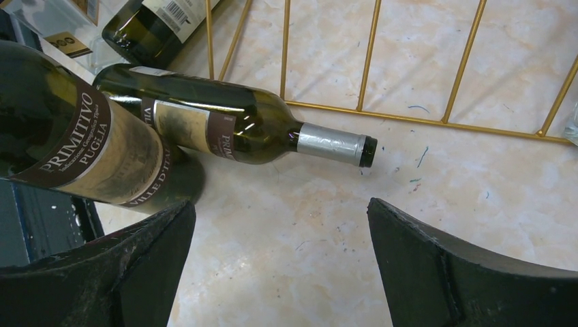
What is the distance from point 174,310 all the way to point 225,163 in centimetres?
15.6

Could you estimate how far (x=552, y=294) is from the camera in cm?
4.8

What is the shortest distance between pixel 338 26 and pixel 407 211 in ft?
0.766

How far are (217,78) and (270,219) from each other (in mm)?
189

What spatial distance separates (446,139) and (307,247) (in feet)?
0.576

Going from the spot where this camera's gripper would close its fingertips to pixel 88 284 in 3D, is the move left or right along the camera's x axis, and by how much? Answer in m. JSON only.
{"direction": "left", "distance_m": 0.043}

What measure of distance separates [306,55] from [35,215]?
1.222 ft

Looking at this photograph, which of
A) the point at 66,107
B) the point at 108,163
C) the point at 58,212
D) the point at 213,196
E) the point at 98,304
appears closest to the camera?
the point at 98,304

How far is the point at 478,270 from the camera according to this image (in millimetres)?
67

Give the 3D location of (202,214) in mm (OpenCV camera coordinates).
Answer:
(-93, 52, 313)

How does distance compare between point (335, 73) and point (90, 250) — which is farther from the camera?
point (335, 73)

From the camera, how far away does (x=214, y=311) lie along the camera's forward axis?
0.923 feet

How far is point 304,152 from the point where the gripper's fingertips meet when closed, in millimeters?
129

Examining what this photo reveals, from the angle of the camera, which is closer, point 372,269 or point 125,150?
point 125,150

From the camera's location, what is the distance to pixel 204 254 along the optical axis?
11.80 inches

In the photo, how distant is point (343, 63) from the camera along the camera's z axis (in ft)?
1.116

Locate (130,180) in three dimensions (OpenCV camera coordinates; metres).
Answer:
(-0.118, 0.011, 0.218)

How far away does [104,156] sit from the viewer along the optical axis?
0.186 metres

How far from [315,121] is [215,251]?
0.566 ft

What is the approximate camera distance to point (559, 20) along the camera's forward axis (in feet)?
1.024

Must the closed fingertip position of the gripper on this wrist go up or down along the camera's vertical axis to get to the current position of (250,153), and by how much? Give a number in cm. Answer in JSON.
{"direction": "up", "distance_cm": 3.1}

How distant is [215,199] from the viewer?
316 mm

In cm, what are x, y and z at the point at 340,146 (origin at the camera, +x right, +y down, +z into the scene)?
(4.5, -1.7, 25.8)

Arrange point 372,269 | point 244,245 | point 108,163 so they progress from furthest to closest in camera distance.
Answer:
point 244,245 → point 372,269 → point 108,163

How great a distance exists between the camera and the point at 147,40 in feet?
1.085

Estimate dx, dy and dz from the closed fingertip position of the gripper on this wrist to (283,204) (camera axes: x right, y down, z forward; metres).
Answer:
(-0.002, 0.019, 0.153)

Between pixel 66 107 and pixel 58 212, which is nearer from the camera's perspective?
pixel 66 107
